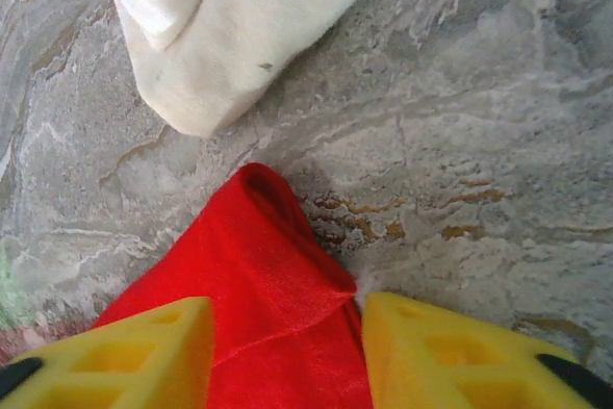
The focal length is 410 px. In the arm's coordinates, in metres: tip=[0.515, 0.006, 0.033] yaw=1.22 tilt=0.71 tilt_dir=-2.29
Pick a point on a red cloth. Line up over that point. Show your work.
Red cloth: at (288, 343)
Where the gripper would land: (290, 312)
Error right in the picture ~ -0.006 m
Error up in the picture ~ -0.014 m
Picture right, in the arm's axes = (cos(yaw), sin(yaw)) = (cos(1.22), sin(1.22)) = (0.344, 0.939)
Picture up, in the arm's axes = (-sin(yaw), cos(yaw)) = (-0.939, 0.344)
Move = error right * picture right + error up * picture up = -0.006 * (0.344, 0.939) + (-0.014) * (-0.939, 0.344) = (0.011, -0.010) m
Target = tip + move = (0.515, 0.006) + (0.011, -0.010) = (0.526, -0.004) m
Length of the move = sqrt(0.011**2 + (-0.010)**2) = 0.015 m
Already lined up (within 0.02 m)? 0.015 < 0.02, so yes
